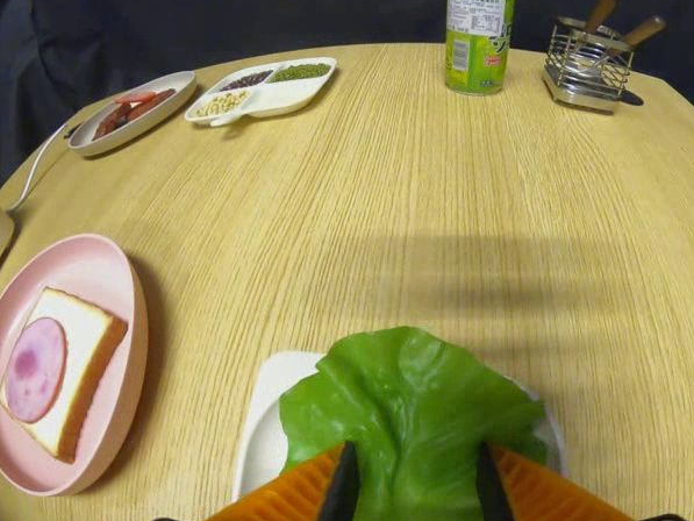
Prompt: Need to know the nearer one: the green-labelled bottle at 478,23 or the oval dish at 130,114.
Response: the green-labelled bottle

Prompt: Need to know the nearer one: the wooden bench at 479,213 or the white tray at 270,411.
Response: the white tray

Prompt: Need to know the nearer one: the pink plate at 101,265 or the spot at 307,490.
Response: the spot at 307,490

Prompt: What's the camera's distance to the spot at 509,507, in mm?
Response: 79 millimeters

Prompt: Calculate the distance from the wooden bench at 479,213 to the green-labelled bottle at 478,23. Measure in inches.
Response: 8.7 inches

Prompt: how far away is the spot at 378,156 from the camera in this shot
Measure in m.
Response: 0.288 meters

